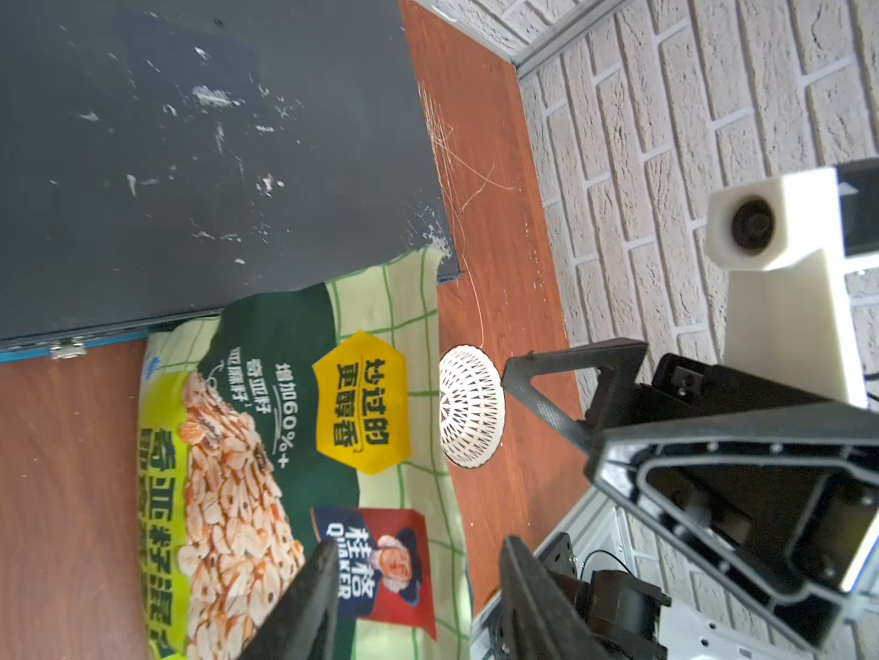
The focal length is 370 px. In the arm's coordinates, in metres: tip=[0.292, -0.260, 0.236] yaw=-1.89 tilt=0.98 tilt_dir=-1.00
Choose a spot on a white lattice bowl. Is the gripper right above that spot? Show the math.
White lattice bowl: pixel (469, 381)
Spot straight below the gripper: (299, 510)
Gap right in the image ≈ 0.247 m
Gap up in the image ≈ 0.081 m
Image right, in the arm's axes = (cos(yaw), sin(yaw)) = (cos(-1.89), sin(-1.89)) = (-0.314, -0.949)
Image up, in the arm's axes = (-sin(yaw), cos(yaw)) = (0.949, -0.314)
Move = gap right × image right + gap up × image up = 0.247 × (-0.314, -0.949) + 0.081 × (0.949, -0.314) = (-0.001, -0.260) m
Goal = tip + move = (0.292, -0.260) + (-0.001, -0.260) = (0.291, -0.520) m
Distance to move = √((-0.001)² + (-0.260)²) = 0.260 m
Lined up (within 0.02 m)? 0.260 ≥ 0.02, so no
